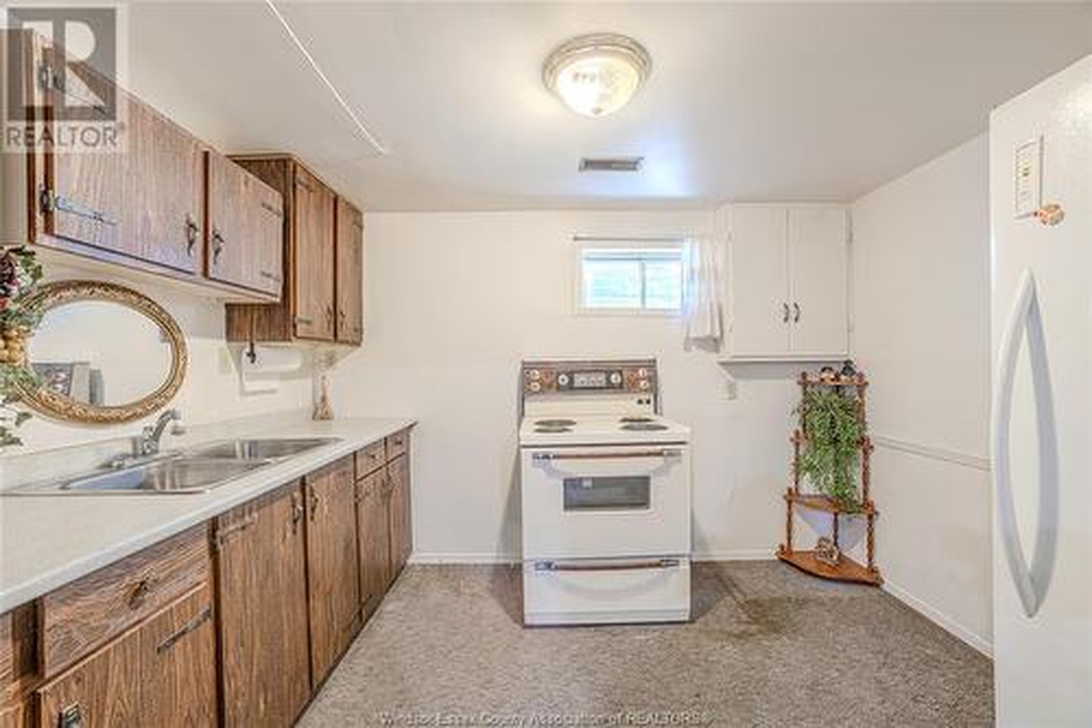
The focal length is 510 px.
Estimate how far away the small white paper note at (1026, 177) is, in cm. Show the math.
Opposite edges: (1029, 140), (1029, 217)
Actual span ≈ 17.5 cm
Apparent span = 217 - 140 = 77 px
Depth = focal length * actual span / apparent span = 510 * 17.5 / 77 = 115.9 cm
